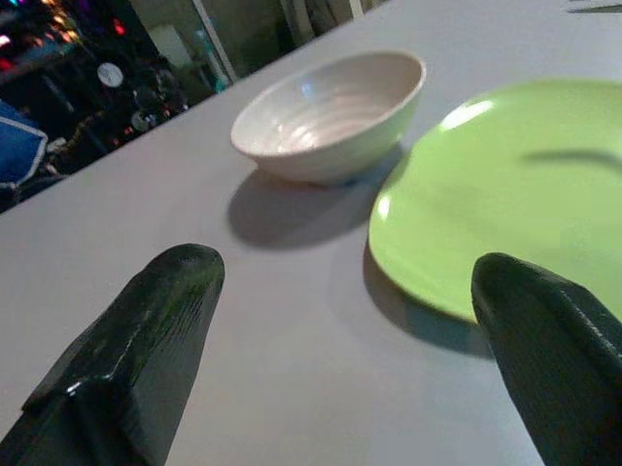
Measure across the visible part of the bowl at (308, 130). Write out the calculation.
Actual span: about 12.4 cm
Edges: (245, 155), (422, 87)
Span in the image = sqrt((422 - 245)^2 + (155 - 87)^2) = 190 px
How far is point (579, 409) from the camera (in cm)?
6.3
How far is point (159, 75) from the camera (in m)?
0.767
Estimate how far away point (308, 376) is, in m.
0.192
